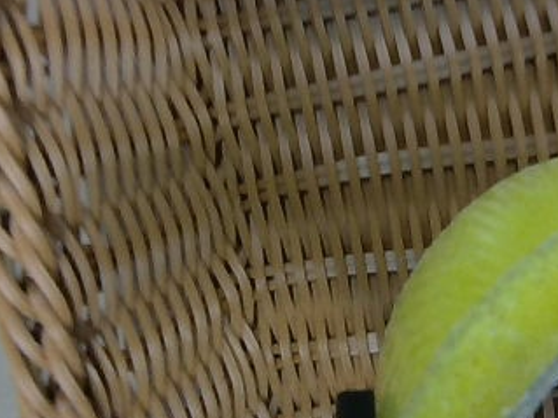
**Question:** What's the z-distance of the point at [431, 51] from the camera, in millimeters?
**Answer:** 214 mm

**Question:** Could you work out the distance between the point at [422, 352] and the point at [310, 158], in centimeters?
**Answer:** 9.1 cm

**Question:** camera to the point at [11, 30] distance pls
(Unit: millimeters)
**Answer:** 174 mm

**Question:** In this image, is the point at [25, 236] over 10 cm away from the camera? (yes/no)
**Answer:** Yes

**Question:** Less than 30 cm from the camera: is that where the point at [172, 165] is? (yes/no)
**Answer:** Yes

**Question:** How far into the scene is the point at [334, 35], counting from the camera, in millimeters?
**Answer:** 217 mm

